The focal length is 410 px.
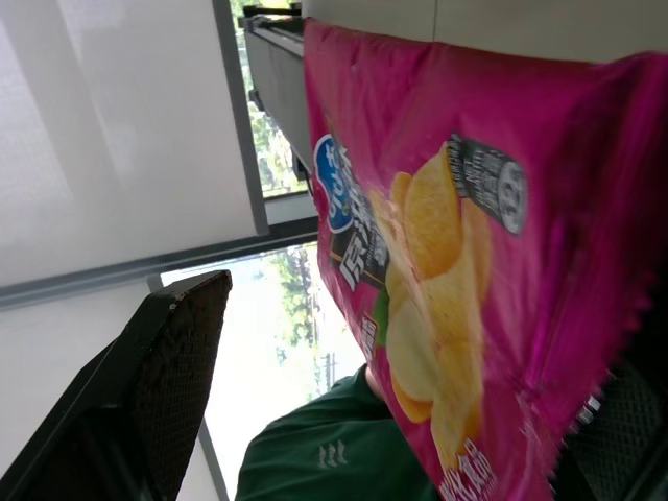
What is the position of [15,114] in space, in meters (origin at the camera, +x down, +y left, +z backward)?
(-0.238, 0.550, -0.698)

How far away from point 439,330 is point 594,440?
43mm

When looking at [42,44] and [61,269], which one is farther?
[61,269]

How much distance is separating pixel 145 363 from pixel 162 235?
2.884 ft

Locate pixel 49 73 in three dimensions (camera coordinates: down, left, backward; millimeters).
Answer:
(-302, 480, -684)

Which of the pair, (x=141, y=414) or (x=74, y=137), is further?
(x=74, y=137)

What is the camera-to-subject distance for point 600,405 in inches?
2.63

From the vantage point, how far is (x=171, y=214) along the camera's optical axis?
2.810 feet

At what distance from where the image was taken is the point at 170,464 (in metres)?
0.070

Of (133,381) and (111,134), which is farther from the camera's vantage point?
(111,134)

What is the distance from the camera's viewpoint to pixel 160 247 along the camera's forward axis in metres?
0.888

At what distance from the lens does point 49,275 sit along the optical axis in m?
0.843

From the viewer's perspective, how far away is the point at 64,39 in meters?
0.667

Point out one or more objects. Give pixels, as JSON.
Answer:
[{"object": "bag", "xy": [469, 260]}, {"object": "green shirt", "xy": [313, 459]}]

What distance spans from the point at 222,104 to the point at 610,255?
2.656 feet

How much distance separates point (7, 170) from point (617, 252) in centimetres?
93.6

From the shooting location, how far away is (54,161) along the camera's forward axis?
749mm

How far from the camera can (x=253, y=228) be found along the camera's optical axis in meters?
0.933
